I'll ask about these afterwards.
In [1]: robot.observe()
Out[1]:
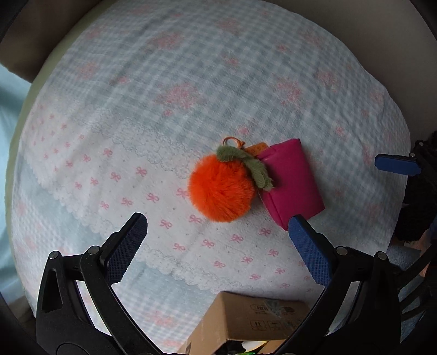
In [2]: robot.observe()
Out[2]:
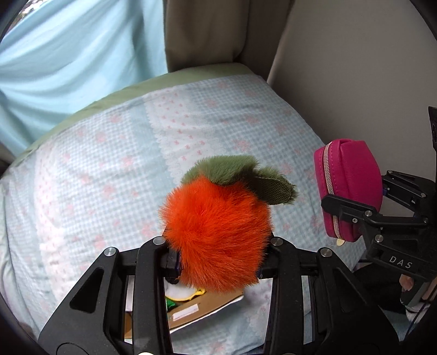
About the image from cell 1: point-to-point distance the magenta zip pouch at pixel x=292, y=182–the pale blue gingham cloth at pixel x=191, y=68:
0.20 metres.
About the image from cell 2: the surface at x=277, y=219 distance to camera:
0.44 metres.
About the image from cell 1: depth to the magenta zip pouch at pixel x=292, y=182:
0.17 metres.
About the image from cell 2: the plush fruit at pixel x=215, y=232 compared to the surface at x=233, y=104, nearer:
The plush fruit at pixel x=215, y=232.
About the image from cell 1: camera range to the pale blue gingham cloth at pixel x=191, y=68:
0.21 metres.
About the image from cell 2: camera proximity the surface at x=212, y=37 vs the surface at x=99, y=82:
The surface at x=212, y=37.
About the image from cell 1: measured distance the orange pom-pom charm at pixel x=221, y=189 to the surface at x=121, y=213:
0.15 metres.
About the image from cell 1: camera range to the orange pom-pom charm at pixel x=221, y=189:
0.15 metres.
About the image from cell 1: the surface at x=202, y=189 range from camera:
0.16 metres.
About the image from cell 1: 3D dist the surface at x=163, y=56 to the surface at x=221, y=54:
0.09 metres.
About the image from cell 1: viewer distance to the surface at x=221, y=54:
0.21 metres.
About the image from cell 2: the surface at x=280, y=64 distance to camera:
0.75 metres.
